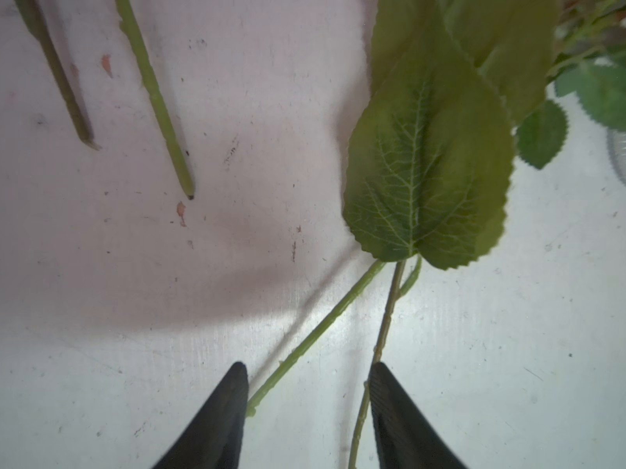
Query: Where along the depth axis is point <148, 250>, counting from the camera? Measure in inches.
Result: 4.8 in
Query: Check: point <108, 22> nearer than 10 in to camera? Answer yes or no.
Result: Yes
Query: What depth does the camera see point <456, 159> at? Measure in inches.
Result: 3.5 in
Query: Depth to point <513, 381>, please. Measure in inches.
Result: 7.1 in
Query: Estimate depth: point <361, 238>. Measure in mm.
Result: 127 mm
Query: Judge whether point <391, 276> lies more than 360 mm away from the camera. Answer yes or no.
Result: No
